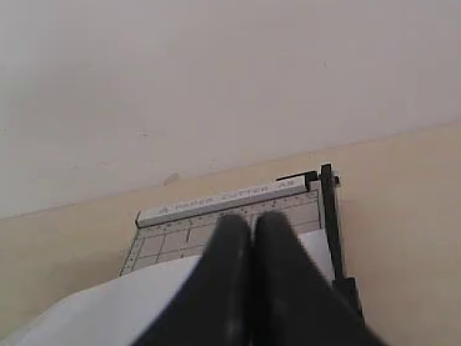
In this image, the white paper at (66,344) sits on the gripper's left.
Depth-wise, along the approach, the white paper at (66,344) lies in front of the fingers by 0.25m.
